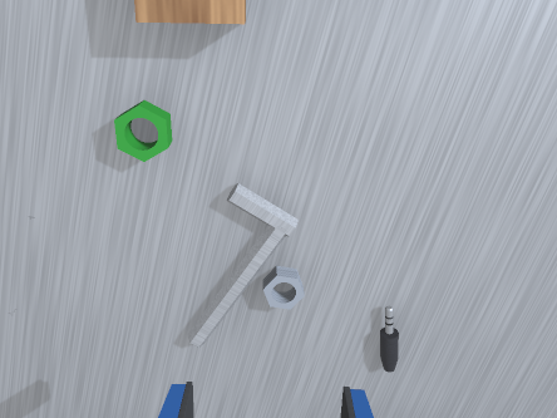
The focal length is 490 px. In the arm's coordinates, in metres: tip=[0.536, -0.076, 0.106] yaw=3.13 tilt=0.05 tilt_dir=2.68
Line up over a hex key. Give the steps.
Hex key: at (250, 261)
Where the gripper would land: (262, 222)
Error right in the picture ≈ -0.006 m
Error up in the picture ≈ -0.017 m
Picture right, in the arm's axes = (cos(yaw), sin(yaw)) = (cos(3.13), sin(3.13)) = (-1.000, 0.012)
Picture up, in the arm's axes = (-sin(yaw), cos(yaw)) = (-0.012, -1.000)
Move = error right · picture right + error up · picture up = -0.006 · (-1.000, 0.012) + (-0.017) · (-0.012, -1.000) = (0.006, 0.017) m
New position = tip + move = (0.536, -0.076) + (0.006, 0.017) = (0.542, -0.059) m
Length of the move = √(0.006² + 0.017²) = 0.018 m
Lined up to begin with (within 0.02 m)? 0.018 < 0.02, so yes
